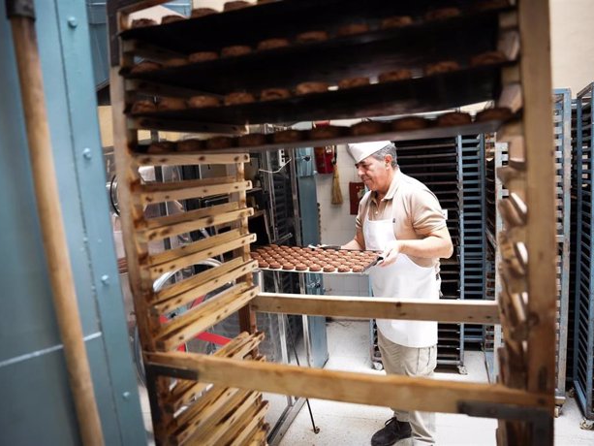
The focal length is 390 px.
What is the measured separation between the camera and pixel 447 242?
2.52 meters

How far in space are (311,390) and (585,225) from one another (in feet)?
9.81

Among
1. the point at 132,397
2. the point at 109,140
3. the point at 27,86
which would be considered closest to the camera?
the point at 27,86

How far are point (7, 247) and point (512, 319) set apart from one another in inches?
49.9

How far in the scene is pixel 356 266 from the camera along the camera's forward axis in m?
2.40

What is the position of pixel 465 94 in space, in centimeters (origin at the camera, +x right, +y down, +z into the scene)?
(52, -39, 119)

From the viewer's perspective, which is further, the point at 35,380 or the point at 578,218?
the point at 578,218

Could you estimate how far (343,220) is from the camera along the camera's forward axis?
16.8 ft

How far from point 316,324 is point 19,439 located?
9.78 ft

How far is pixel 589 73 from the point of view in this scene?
4.00 metres

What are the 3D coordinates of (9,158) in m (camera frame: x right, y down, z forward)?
(-0.69, -0.15, 0.94)

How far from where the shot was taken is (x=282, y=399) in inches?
125

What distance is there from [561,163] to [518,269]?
241 centimetres

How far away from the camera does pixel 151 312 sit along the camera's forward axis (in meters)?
1.22

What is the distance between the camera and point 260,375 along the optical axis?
1054 mm

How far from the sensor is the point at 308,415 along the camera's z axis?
3.38 m

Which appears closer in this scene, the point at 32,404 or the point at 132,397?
the point at 32,404

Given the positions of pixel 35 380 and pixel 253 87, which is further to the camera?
pixel 253 87

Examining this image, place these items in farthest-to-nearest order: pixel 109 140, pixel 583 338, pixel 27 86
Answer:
pixel 583 338, pixel 109 140, pixel 27 86

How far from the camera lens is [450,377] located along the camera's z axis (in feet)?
12.2

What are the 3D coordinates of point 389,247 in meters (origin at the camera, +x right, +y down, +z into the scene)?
(0.58, 0.15, 2.44)

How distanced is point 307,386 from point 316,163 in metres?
4.05

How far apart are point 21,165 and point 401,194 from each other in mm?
2254
